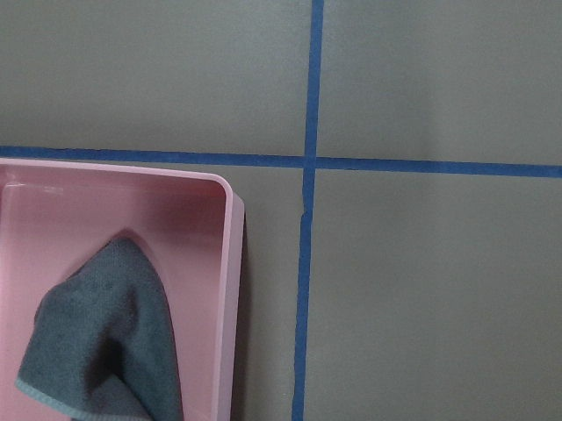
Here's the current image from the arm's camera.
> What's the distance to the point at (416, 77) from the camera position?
349 millimeters
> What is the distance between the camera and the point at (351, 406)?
353 millimeters
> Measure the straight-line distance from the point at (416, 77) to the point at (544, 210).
156 millimeters
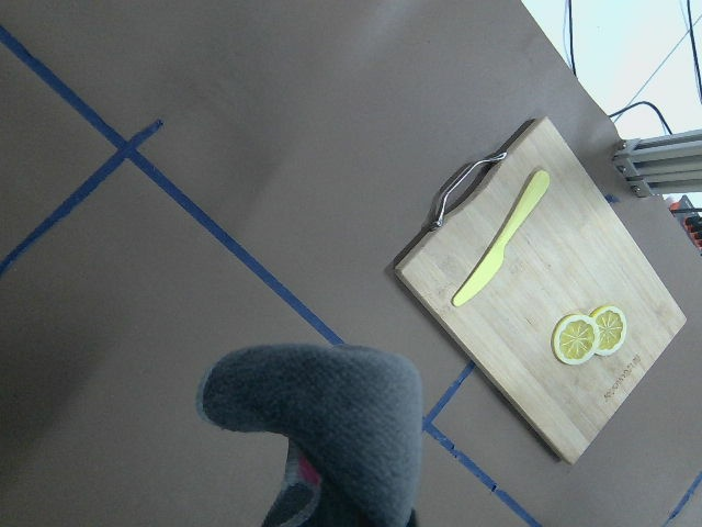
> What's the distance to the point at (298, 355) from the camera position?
160 millimeters
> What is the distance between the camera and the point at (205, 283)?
466 millimeters
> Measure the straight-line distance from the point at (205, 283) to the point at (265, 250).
63 millimeters
